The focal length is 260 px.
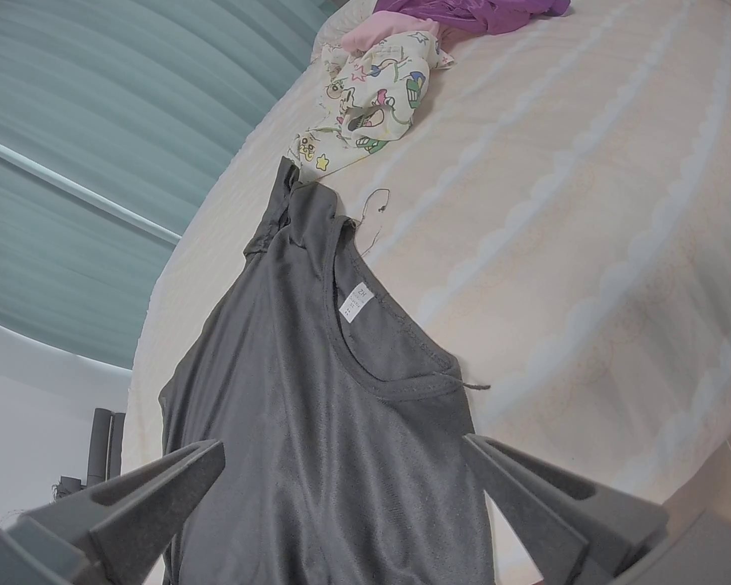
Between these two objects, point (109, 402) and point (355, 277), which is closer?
point (355, 277)

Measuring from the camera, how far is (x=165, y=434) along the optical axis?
366mm

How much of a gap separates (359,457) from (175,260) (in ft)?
4.13

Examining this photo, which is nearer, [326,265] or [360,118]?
[326,265]

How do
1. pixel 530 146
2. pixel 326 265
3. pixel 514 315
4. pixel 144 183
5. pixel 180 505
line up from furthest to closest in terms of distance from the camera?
pixel 144 183, pixel 326 265, pixel 530 146, pixel 514 315, pixel 180 505

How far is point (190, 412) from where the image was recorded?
12.84 inches

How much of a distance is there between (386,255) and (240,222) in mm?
433

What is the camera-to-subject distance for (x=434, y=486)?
0.396ft

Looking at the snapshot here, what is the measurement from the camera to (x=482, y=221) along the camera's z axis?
180 mm

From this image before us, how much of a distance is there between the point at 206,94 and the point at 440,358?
5.461 ft

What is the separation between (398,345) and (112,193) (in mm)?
1848

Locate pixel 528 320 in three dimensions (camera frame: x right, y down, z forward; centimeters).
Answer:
(9.3, 1.4, 13.6)

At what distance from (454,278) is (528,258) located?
0.165ft

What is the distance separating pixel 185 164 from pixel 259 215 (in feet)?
4.21

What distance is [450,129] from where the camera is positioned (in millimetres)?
236

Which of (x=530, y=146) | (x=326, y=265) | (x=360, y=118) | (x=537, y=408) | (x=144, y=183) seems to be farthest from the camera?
(x=144, y=183)

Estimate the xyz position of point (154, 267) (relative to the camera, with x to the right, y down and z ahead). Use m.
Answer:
(-1.459, -0.203, 1.466)

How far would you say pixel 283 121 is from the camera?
685 millimetres

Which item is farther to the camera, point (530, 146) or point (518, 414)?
point (530, 146)

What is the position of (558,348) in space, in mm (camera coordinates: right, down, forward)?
(103, 28, 120)

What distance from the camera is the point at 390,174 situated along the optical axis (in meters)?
0.26

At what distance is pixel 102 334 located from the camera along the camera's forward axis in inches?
59.39

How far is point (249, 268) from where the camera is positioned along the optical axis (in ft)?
1.20
